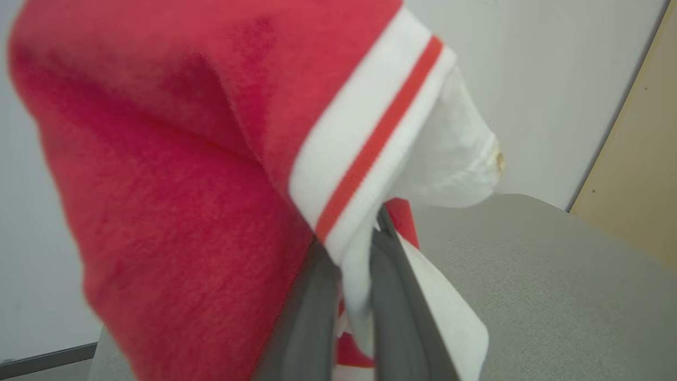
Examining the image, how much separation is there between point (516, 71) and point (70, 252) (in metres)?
1.015

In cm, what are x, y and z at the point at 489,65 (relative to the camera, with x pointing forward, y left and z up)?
(59.2, -33.3, 27.5)

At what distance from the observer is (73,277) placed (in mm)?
539

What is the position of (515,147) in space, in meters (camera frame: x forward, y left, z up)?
(0.758, -0.495, 0.122)

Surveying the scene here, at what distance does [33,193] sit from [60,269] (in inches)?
7.13

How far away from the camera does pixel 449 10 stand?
49.3 centimetres

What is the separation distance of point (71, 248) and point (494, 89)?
945 millimetres

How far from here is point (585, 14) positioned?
0.601 meters

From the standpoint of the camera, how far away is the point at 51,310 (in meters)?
0.563

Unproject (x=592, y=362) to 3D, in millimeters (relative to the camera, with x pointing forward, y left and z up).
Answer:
(288, -280, -190)

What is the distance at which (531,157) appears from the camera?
2.643 feet

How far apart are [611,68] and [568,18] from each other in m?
0.272

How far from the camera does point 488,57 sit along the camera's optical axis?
0.579 metres

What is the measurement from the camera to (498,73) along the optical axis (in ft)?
2.008

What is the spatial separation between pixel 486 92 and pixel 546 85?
0.645 ft

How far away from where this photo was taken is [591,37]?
0.645 m

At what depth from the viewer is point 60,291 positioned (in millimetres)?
548
